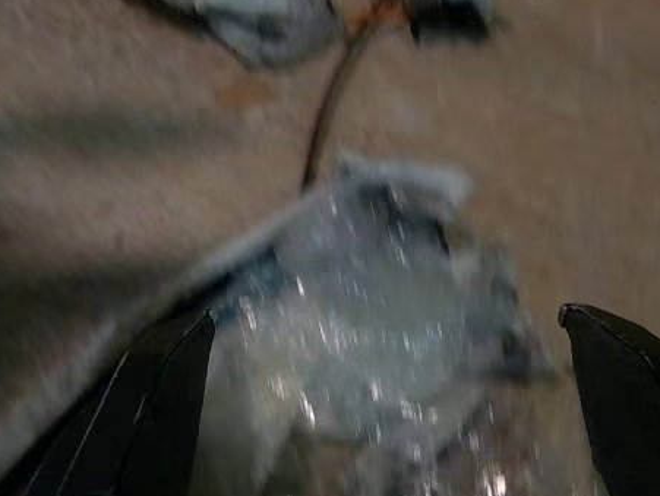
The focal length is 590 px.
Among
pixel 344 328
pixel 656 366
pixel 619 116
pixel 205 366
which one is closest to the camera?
pixel 656 366

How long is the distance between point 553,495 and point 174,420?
77 millimetres

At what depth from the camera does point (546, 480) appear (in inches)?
4.65

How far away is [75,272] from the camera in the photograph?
0.15 metres

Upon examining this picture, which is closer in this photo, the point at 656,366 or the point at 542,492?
the point at 656,366

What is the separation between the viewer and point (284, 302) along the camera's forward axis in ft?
0.46

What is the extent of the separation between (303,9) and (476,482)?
0.14 m

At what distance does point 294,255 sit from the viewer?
144 millimetres

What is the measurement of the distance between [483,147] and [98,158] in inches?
4.24

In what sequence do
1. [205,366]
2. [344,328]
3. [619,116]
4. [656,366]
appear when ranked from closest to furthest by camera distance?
[656,366]
[205,366]
[344,328]
[619,116]

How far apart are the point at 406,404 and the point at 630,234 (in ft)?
0.24

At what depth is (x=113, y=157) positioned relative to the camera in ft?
0.55

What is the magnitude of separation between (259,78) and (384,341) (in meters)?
0.09

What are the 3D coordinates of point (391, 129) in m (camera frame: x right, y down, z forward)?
(0.017, -0.033, 0.167)

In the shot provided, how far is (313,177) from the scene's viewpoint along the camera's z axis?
6.29 inches

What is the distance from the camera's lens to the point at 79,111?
178 millimetres

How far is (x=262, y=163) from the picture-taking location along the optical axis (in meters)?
0.16

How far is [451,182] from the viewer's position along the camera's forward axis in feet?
0.51

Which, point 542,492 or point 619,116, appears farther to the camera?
point 619,116

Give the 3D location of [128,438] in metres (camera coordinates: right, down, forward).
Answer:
(-0.024, 0.023, 0.072)

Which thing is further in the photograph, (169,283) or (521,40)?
(521,40)

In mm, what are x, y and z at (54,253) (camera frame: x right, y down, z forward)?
(-70, 1, 153)

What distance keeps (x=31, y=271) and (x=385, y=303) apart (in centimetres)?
8.9
